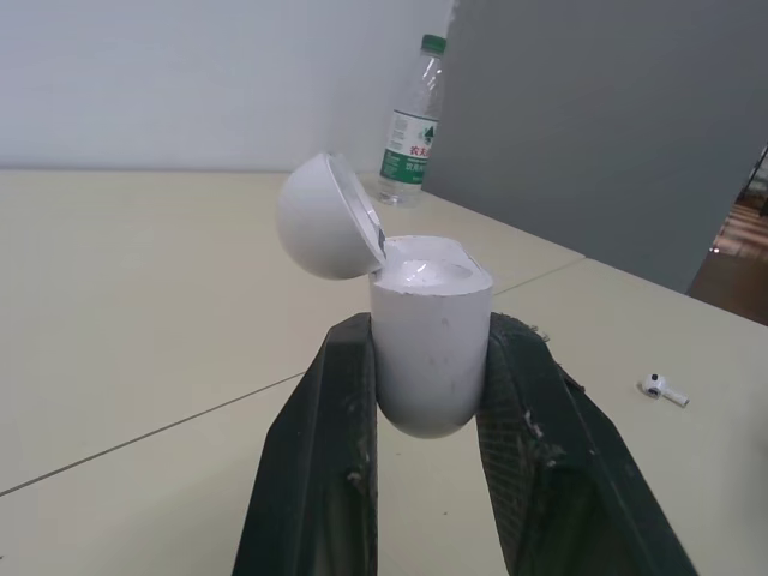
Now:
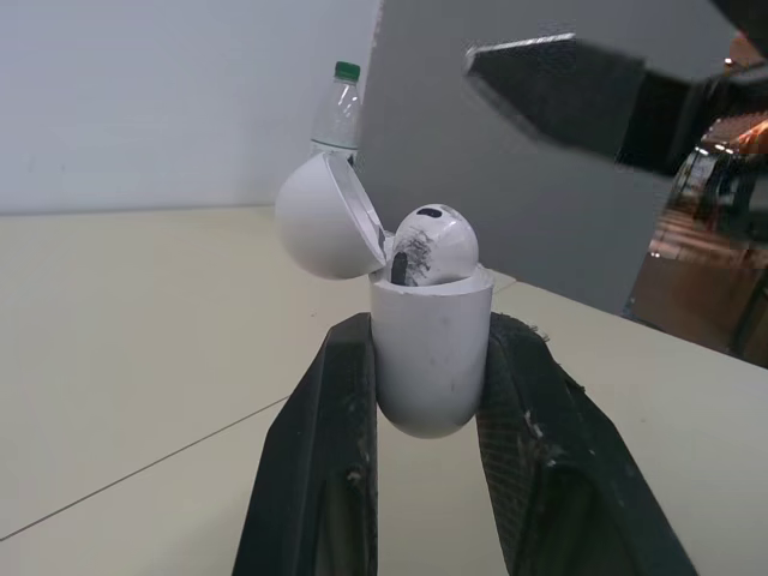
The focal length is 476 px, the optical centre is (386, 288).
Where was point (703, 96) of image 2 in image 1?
moved
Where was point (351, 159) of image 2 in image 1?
[430, 130]
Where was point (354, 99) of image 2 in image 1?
[439, 71]
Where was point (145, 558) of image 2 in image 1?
hidden
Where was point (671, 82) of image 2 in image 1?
moved
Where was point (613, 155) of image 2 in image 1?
moved
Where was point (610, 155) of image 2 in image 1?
moved
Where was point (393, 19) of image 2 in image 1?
out of view
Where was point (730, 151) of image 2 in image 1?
out of view
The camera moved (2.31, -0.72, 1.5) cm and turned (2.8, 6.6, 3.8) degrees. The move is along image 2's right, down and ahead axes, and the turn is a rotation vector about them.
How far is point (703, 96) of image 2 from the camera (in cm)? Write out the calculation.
Match in image 1: it moved, so can't triangulate
Depth by eye ~ 12.1 cm
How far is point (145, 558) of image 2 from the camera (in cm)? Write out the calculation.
Match in image 1: hidden, so can't triangulate
Depth by eye ~ 17.8 cm
